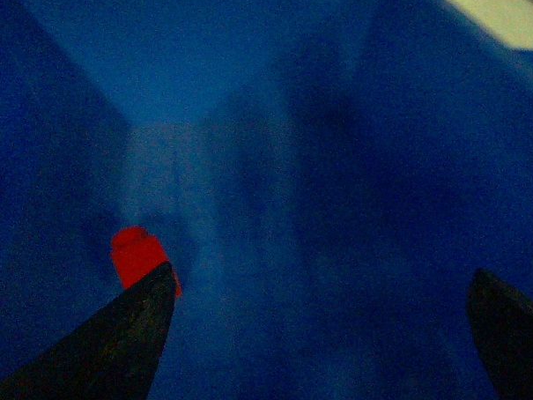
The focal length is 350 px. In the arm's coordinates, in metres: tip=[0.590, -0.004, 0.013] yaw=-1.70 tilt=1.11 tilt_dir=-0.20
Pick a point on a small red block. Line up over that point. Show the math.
Small red block: pixel (135, 253)
Where the gripper would land: (266, 363)
Error right in the picture ≈ -0.094 m
Error up in the picture ≈ 0.058 m
Picture right, in the arm's axes = (cos(yaw), sin(yaw)) = (cos(-1.70), sin(-1.70)) = (-0.129, -0.992)
Picture up, in the arm's axes = (-sin(yaw), cos(yaw)) = (0.992, -0.129)
Move = error right · picture right + error up · picture up = -0.094 · (-0.129, -0.992) + 0.058 · (0.992, -0.129) = (0.070, 0.086) m
New position = tip + move = (0.590, -0.004) + (0.070, 0.086) = (0.660, 0.082) m
Distance to move = √(0.070² + 0.086²) = 0.111 m
Lined up already (within 0.02 m)? 0.111 ≥ 0.02, so no
